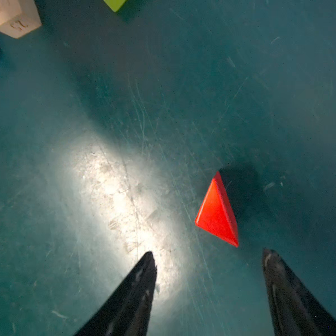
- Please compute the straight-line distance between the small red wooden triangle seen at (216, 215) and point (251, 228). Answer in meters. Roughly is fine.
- They're about 0.04 m apart.
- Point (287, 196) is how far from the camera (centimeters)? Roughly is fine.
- 11 cm.
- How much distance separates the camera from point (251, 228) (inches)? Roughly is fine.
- That's 5 in.
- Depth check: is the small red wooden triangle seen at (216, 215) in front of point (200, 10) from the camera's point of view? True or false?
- true
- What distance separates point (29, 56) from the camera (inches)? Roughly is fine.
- About 7 in.
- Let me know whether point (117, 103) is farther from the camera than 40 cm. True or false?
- false
